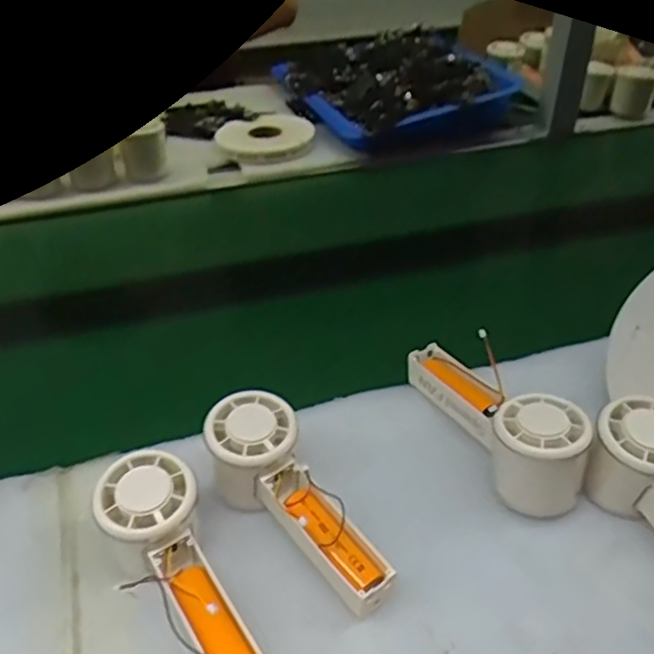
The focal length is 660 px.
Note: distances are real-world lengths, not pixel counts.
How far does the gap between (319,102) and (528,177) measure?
31.8 centimetres

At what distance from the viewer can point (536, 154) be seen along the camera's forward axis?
90.4 cm

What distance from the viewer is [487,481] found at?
431 mm

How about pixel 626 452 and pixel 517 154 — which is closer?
pixel 626 452

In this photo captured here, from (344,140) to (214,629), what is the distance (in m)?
0.651

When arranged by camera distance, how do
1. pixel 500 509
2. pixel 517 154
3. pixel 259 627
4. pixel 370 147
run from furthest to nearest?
pixel 517 154 → pixel 370 147 → pixel 500 509 → pixel 259 627

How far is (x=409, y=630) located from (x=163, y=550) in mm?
145

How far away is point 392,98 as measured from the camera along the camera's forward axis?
84.8 centimetres

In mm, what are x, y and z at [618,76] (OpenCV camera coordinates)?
(393, -338, 888)

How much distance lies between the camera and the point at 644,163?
34.98 inches

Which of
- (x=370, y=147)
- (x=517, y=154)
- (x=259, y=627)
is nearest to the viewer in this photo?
(x=259, y=627)

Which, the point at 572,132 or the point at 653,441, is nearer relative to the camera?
the point at 653,441

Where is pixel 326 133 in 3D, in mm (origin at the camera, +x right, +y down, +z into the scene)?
(-1, -259, 881)

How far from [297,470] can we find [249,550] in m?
0.058

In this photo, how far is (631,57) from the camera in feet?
3.229

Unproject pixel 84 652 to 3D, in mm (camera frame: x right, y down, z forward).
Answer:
(-134, 180, 363)

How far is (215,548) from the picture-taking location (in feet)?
1.353

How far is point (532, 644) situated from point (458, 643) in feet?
0.133

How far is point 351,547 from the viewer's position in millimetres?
382

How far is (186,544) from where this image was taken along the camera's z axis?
0.374 metres

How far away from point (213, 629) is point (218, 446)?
0.101m

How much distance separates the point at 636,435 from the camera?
0.394m
